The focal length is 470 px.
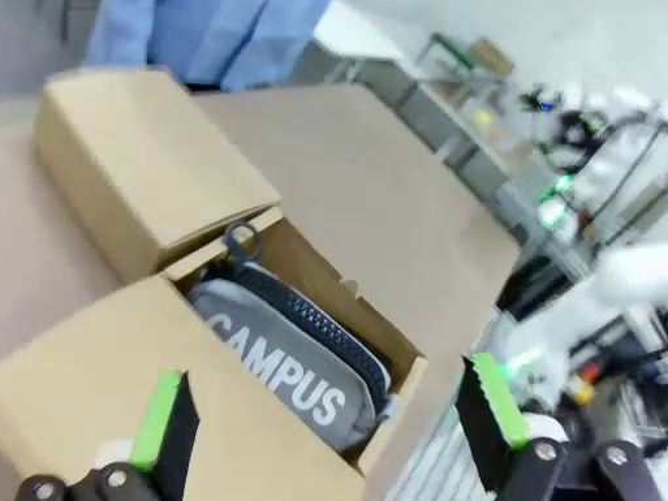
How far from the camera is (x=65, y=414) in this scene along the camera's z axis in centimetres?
23.1

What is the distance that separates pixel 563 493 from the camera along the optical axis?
0.083 metres

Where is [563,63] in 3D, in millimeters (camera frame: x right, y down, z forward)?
(1530, -1232, 2709)

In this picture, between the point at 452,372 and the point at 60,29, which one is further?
the point at 60,29

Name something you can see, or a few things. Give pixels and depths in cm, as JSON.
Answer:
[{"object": "pouch", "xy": [289, 372], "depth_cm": 38.7}, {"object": "box", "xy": [120, 392], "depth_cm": 27.0}]

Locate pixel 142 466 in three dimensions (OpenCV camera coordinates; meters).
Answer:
(-0.042, 0.048, 0.091)

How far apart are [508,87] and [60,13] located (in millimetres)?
2780

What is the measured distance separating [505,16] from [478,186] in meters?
1.334

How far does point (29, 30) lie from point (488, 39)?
2.613 metres

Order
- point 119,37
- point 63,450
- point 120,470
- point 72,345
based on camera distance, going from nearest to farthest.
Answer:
point 120,470
point 63,450
point 72,345
point 119,37

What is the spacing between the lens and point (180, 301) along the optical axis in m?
0.368

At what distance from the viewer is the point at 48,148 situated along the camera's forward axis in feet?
1.451

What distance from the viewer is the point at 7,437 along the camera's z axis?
194 mm

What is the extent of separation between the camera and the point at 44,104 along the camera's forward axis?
42.0cm

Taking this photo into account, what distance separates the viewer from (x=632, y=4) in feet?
7.451

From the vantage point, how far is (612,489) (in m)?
0.075

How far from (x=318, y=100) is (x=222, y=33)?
0.284m

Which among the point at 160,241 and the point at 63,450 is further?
the point at 160,241
